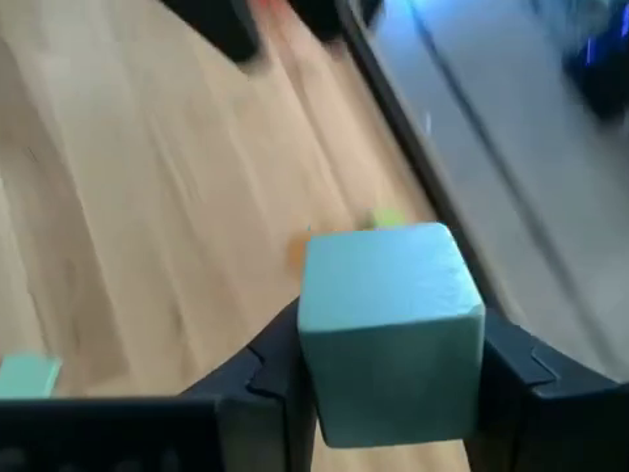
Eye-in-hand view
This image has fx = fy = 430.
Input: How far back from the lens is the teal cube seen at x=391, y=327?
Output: I'd estimate 7.0 centimeters.
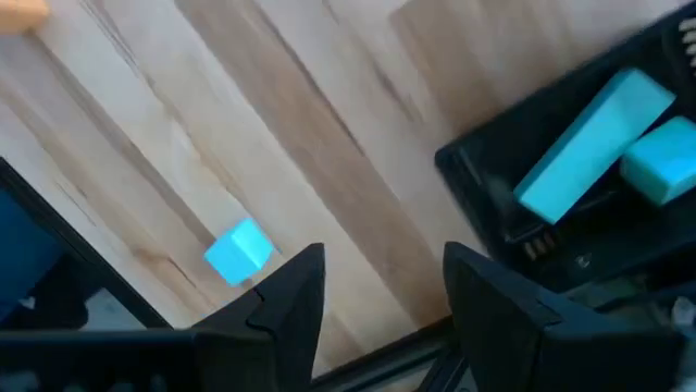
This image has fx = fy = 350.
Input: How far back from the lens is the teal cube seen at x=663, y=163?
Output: I'd estimate 18.7 centimeters.
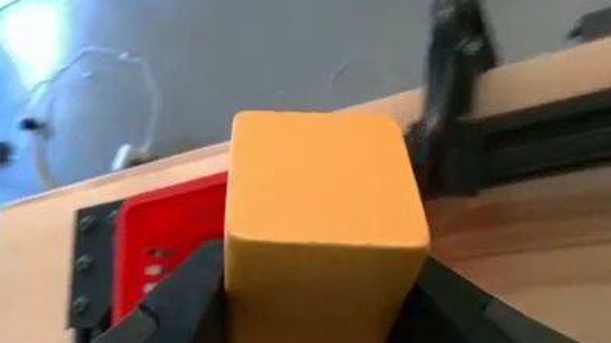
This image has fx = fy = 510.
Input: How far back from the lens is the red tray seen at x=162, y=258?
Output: I'd estimate 19.4 centimeters.
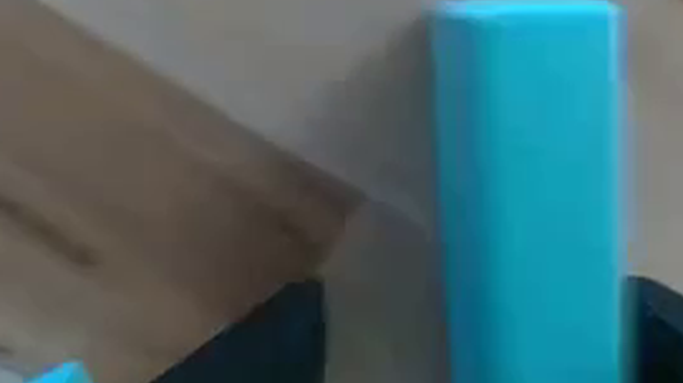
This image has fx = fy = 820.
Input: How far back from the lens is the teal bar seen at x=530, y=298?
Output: I'd estimate 9.1 centimeters.
